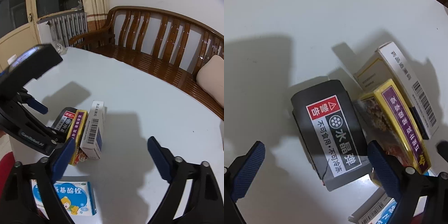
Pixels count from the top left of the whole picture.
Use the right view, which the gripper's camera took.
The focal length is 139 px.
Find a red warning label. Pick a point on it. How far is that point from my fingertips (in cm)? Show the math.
Where the fingertips would meet: at (315, 140), depth ~ 13.1 cm
Red warning label: at (323, 107), depth ~ 11.6 cm
Ahead = object depth - fingertip depth = 11.6 - 13.1 = -1.5 cm
Right of the fingertips ~ 0.6 cm
Down from the fingertips ~ -3.2 cm
Total distance = sqrt(ahead**2 + right**2 + down**2) = sqrt((-1.5)**2 + 0.6**2 + (-3.2)**2) = 3.6 cm
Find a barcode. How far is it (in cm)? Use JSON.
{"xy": [424, 102], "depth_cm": 8.5}
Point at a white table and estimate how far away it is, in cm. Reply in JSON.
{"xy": [249, 20], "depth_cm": 14.9}
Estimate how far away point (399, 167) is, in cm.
7.1
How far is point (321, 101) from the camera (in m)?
0.117
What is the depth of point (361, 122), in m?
0.141
